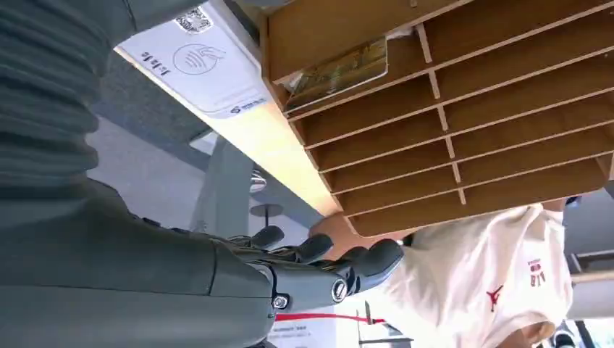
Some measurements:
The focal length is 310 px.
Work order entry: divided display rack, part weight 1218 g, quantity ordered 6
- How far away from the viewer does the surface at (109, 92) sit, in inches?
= 52.8
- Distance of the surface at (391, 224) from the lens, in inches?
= 11.2
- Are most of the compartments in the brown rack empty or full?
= Mostly empty.
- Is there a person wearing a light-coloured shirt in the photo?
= Yes, there is.
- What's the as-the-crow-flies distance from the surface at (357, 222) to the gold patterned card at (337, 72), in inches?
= 6.4
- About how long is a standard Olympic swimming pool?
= 50 metres.
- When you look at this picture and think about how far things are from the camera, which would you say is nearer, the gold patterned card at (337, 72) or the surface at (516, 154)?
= gold patterned card at (337, 72)
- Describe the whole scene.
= A dark robotic hand and arm fill the left side of the photo, near a brown rack divided into many compartments. A person in a pale shirt with red markings is behind the rack, and a white box with a QR code and a contactless-style symbol is near the top. The view is tilted, with a grey floor visible in the background.
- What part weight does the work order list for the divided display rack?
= The work order lists a part weight of 1218 g.
